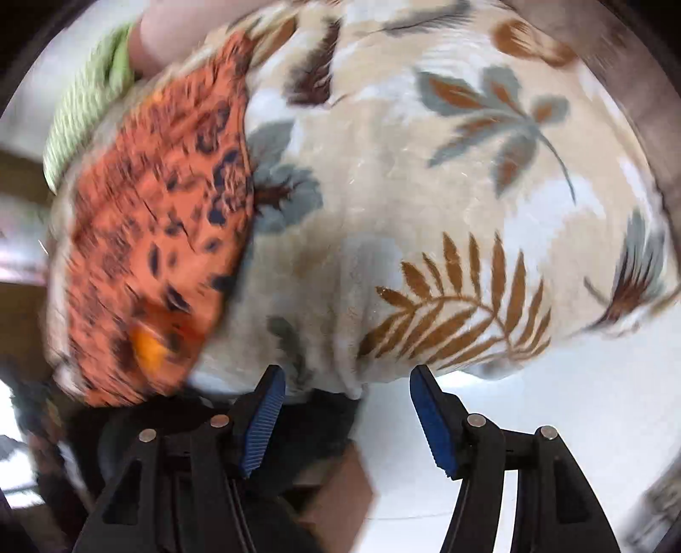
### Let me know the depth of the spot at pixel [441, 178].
Estimated at 14.1 cm.

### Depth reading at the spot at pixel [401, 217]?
Around 14.6 cm.

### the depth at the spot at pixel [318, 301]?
Maybe 15.9 cm.

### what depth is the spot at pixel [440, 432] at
It's about 7.7 cm away.

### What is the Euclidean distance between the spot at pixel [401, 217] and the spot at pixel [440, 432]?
Around 11.7 cm, point to point.

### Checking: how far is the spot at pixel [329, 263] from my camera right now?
It's about 15.7 cm away.

